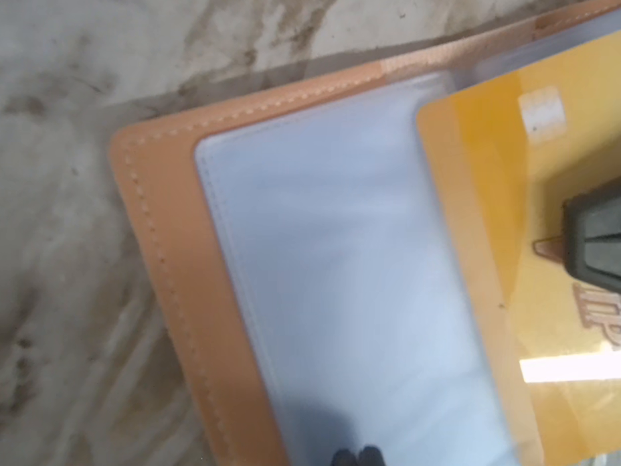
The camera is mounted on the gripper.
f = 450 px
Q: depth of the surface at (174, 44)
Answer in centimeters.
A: Somewhere near 10 cm.
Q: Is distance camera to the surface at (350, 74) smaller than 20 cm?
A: yes
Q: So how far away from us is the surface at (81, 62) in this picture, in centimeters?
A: It's roughly 10 cm from the lens.
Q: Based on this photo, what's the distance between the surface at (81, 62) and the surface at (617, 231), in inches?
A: I'd say 4 in.
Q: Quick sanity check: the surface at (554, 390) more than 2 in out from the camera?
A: yes
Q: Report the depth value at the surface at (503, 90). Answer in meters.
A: Roughly 0.10 m.
